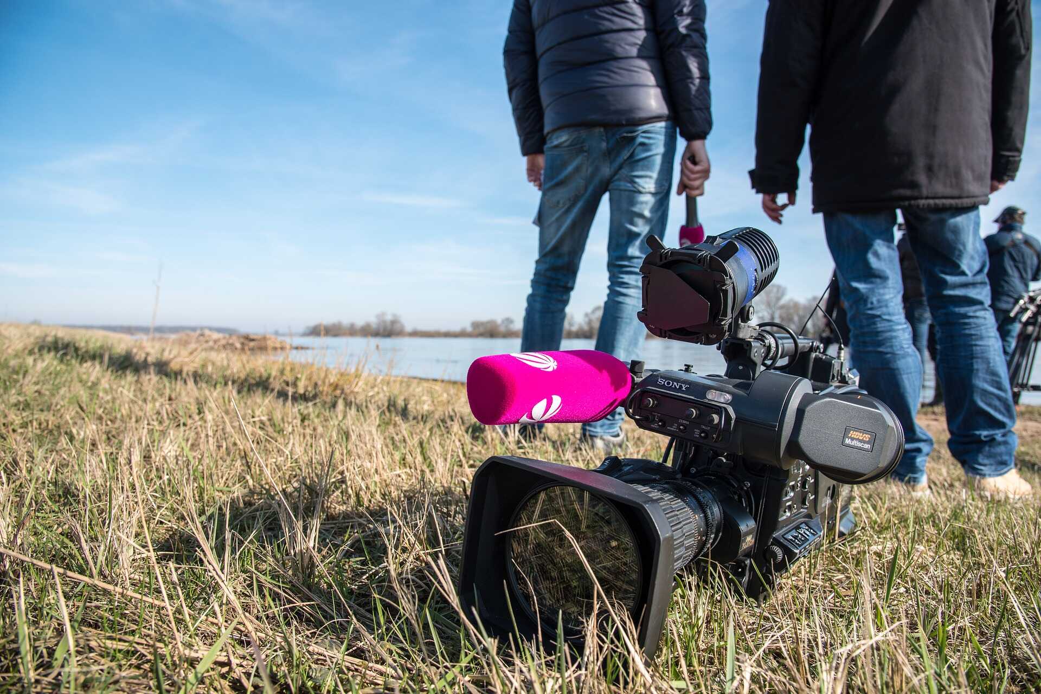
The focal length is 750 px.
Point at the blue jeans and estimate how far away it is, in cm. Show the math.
Pixel: (627, 237)
Opposite edges: (583, 431), (617, 128)
Size in the image = sqrt((617 - 583)**2 + (431 - 128)**2) = 305 px
Real size ~ 67.8 cm
Distance = focal length * real size / size in the image = 750 * 67.8 / 305 = 166.7 cm
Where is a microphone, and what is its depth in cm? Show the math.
Pixel: (546, 387)
Opposite edges: (467, 391), (631, 383)
Size in the image = sqrt((631 - 467)**2 + (391 - 383)**2) = 164 px
Real size ~ 15.3 cm
Distance = focal length * real size / size in the image = 750 * 15.3 / 164 = 70.0 cm
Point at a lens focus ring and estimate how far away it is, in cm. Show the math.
Pixel: (685, 518)
Opposite edges: (668, 482), (701, 553)
Size in the image = sqrt((701 - 668)**2 + (553 - 482)**2) = 78 px
Real size ~ 7.4 cm
Distance = focal length * real size / size in the image = 750 * 7.4 / 78 = 71.2 cm
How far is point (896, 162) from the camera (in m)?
1.434
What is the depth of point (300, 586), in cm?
80.4
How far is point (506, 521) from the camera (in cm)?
76.9
